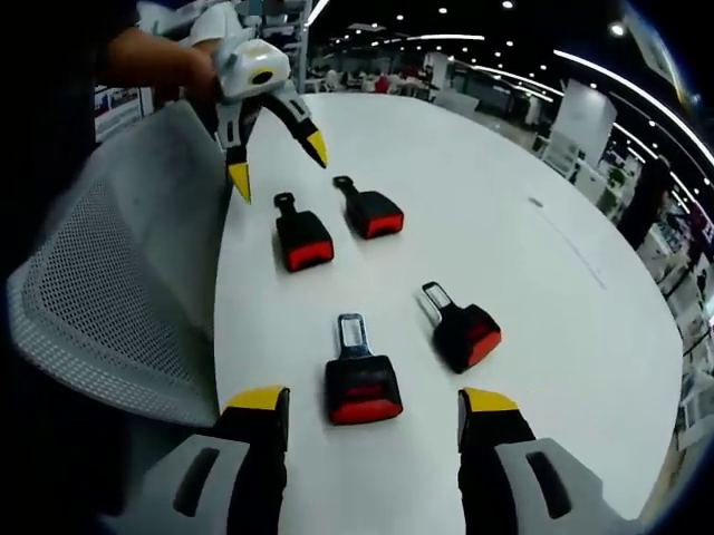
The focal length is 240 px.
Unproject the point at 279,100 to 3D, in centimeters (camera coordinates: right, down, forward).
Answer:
(-9.7, -20.2, 20.4)

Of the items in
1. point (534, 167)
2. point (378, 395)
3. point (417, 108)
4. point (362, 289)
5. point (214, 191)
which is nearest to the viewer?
point (378, 395)

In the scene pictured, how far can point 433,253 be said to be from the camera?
0.906 feet

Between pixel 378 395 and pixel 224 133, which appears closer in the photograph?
pixel 378 395

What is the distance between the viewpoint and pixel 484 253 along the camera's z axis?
0.289 metres

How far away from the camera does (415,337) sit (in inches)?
8.03

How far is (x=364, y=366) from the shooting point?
156 millimetres

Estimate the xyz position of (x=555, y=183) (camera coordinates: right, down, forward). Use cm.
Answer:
(69.3, -34.0, 60.3)

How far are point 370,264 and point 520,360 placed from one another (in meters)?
0.191

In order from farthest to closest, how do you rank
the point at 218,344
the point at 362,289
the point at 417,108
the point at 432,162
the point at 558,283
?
the point at 417,108 → the point at 432,162 → the point at 558,283 → the point at 362,289 → the point at 218,344

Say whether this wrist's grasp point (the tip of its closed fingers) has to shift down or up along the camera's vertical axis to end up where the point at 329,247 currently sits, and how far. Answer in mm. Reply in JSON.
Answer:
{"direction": "up", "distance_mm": 91}

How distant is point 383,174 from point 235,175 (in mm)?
263

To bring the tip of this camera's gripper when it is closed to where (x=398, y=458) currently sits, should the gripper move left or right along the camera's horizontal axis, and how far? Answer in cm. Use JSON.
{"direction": "right", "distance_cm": 2.2}

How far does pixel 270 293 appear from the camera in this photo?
0.219 metres

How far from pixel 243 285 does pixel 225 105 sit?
0.686ft

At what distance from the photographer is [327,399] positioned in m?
0.162

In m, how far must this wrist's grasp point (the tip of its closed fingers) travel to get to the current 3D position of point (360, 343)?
0.067

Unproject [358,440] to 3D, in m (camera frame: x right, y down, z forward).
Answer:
(-0.004, 0.120, 0.144)

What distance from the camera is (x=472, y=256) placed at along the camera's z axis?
28.1 centimetres

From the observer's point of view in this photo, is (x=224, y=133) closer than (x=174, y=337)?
No

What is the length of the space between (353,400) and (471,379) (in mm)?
110

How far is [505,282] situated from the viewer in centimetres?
25.9

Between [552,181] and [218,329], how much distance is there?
3.315 ft

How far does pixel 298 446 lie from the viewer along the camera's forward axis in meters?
0.136

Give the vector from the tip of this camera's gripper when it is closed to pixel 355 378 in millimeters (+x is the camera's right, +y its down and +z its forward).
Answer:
(-10, 7, 24)

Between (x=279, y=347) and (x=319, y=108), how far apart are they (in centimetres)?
101.5

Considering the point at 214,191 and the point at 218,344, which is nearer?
the point at 218,344
